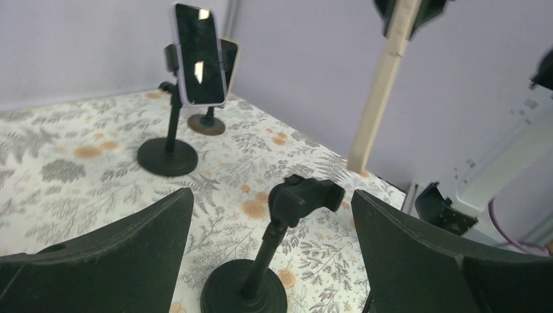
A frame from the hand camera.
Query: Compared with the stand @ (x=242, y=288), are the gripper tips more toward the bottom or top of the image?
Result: top
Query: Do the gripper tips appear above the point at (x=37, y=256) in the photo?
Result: yes
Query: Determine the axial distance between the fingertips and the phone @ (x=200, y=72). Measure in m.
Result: 0.293
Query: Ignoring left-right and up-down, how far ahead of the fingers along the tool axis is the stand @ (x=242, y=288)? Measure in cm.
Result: 2.1
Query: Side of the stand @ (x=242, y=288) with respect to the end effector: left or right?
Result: left
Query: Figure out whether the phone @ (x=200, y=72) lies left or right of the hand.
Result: left
